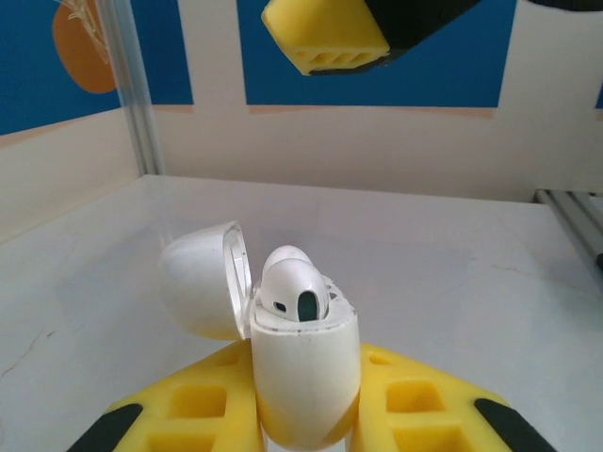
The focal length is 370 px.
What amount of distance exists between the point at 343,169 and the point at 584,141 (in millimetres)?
364

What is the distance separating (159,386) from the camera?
0.068m

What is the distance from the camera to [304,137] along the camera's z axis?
664 mm

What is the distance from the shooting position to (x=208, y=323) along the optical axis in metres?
0.065

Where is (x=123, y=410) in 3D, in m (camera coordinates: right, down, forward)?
(-0.030, 0.031, 0.062)

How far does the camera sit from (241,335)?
0.224 ft

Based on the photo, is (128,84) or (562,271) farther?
(128,84)

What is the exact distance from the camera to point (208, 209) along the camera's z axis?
57.0cm

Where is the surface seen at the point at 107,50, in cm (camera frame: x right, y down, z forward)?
(-35.7, -31.8, 67.2)

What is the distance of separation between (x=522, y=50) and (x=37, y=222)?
76.5 cm

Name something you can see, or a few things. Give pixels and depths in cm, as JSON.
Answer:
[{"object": "white earbud", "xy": [293, 287], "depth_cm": 6.7}, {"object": "white charging case", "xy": [306, 378], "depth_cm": 6.2}]

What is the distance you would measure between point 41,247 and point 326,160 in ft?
1.482

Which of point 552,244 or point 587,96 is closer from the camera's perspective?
point 552,244

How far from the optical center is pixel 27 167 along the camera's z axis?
0.554 metres

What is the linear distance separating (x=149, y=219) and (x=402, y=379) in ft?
1.753

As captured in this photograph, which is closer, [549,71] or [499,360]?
[499,360]

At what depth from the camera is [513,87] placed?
534 millimetres

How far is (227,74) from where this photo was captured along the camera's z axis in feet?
2.174
